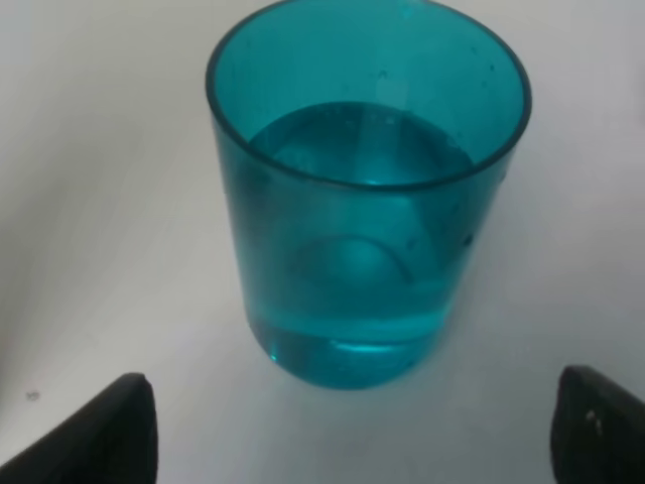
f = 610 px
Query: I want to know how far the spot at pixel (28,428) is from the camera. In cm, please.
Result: 17.3 cm
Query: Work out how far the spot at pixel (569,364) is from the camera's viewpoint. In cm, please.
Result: 19.3 cm
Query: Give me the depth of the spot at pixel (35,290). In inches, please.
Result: 8.0 in
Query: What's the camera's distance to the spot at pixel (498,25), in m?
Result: 0.324 m
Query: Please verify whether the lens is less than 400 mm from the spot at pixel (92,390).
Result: Yes
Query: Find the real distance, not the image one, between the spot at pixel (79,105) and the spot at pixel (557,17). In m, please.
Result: 0.247 m
